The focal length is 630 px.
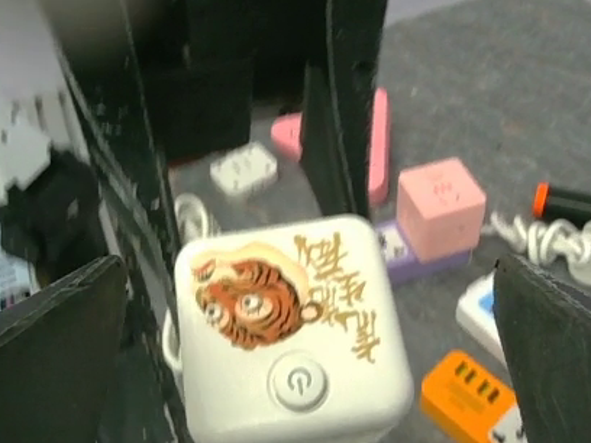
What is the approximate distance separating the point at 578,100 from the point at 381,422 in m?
0.687

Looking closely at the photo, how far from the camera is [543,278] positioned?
0.392 ft

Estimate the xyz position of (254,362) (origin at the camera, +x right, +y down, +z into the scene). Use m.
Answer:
(-0.010, 0.035, 0.156)

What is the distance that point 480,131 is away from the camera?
2.331 ft

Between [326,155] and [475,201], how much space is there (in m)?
0.344

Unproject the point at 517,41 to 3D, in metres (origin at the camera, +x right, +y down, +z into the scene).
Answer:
(0.299, -0.242, 0.817)

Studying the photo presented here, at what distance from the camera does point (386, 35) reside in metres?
0.848

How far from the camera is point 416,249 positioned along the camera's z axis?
55.8 centimetres

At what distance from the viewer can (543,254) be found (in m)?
0.561

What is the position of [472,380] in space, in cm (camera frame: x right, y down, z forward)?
(13.9, 12.3, 48.7)

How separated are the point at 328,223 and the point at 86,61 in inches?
3.13

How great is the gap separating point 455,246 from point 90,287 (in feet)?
1.536

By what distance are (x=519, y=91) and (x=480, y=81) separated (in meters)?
0.049

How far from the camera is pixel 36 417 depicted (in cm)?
10.4

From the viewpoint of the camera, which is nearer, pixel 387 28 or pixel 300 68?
pixel 300 68

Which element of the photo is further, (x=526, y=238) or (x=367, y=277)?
(x=526, y=238)

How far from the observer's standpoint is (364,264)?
0.167m

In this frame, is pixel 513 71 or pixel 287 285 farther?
pixel 513 71

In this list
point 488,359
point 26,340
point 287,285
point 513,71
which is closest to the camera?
point 26,340

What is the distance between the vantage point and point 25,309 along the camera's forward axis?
4.30 inches

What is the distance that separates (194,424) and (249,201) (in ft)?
1.716

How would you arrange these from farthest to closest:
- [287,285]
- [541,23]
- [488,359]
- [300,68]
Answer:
1. [541,23]
2. [488,359]
3. [300,68]
4. [287,285]

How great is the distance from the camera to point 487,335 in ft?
1.693
